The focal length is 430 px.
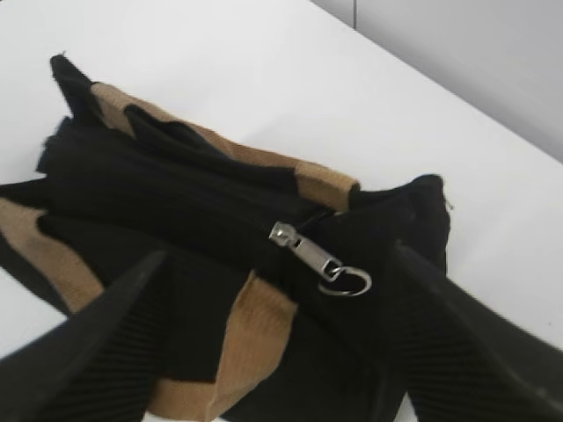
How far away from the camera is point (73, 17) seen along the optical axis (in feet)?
1.476

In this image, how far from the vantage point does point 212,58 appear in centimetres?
41.7

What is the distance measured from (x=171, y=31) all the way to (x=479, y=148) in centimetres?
31.4

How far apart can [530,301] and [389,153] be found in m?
0.147

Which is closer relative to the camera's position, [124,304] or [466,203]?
[124,304]

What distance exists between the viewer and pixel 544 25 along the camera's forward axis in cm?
31.1

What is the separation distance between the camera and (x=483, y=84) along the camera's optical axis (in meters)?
0.384

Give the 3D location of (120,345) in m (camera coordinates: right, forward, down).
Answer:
(-0.029, 0.077, 0.027)

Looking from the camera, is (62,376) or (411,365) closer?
(62,376)

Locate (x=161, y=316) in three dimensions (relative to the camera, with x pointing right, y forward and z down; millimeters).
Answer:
(-27, 97, 27)

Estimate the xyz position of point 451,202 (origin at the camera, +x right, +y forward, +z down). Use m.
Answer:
(0.134, 0.345, 0.006)

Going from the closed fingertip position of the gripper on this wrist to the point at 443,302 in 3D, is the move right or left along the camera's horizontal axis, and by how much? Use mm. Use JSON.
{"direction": "right", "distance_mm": 33}

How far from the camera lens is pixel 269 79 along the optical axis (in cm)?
39.8

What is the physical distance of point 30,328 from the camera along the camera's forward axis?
0.981ft

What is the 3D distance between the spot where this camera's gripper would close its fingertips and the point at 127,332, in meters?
0.049

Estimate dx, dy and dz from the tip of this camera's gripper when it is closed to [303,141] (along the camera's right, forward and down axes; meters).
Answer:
(0.018, 0.244, -0.071)

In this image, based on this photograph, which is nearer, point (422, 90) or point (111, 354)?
point (111, 354)

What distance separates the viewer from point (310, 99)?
15.11 inches

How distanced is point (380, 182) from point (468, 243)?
80 mm

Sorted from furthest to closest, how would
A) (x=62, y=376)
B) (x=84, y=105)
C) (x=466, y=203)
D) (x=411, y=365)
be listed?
(x=466, y=203), (x=84, y=105), (x=411, y=365), (x=62, y=376)

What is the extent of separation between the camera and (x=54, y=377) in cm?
6.5

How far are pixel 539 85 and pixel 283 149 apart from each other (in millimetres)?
210

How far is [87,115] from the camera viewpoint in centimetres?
23.6

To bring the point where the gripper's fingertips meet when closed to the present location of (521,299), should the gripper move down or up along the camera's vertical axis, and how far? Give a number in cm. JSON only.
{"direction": "down", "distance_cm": 4.8}

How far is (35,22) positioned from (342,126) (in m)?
0.339

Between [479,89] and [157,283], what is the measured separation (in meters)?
0.373

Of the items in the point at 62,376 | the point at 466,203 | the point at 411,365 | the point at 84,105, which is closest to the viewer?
the point at 62,376
